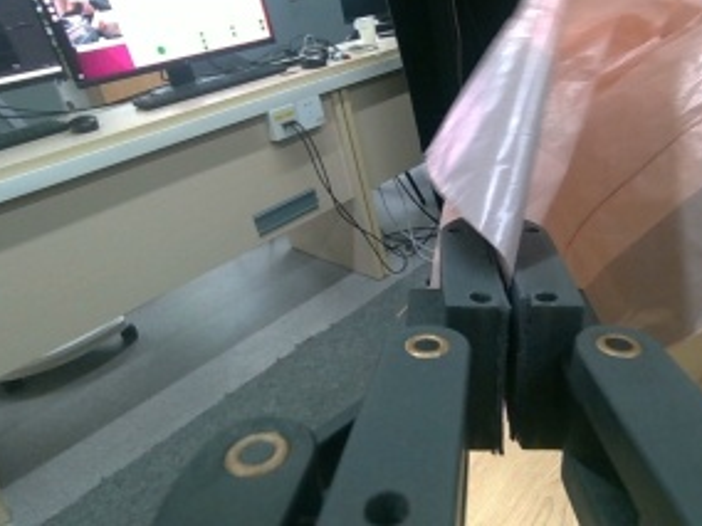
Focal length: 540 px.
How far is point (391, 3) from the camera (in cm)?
137.1
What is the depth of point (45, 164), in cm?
109.9
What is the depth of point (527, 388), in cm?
8.2
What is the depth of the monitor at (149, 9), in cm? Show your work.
Actual size ≈ 61.4 cm
Edges: (44, 16), (266, 2)
Size in the image = √((266 - 44)² + (16 - 2)²) = 222 px
Depth = focal length · actual size / size in the image = 540 · 61.4 / 222 = 149.4 cm
